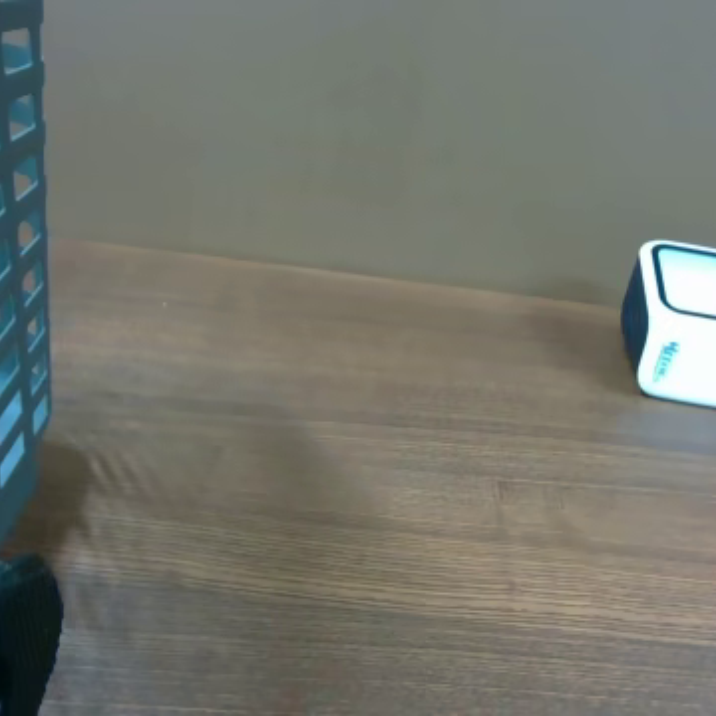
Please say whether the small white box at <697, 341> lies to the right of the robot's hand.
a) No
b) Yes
b)
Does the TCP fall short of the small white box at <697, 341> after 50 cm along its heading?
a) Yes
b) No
b)
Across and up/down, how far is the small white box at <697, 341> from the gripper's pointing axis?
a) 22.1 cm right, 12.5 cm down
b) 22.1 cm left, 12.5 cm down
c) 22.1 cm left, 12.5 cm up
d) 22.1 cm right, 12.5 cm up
a)
